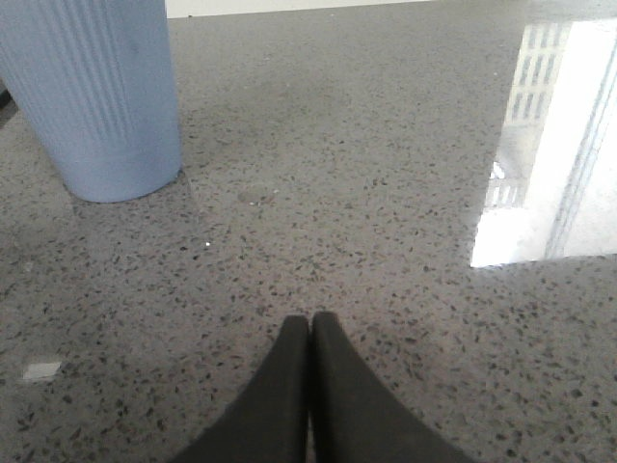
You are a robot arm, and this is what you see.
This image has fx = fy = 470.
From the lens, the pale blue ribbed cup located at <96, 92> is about 190mm away.
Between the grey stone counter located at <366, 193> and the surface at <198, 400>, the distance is 124mm.
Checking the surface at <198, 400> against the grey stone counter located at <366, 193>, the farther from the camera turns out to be the grey stone counter located at <366, 193>.
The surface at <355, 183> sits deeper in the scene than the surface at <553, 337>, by 78mm.
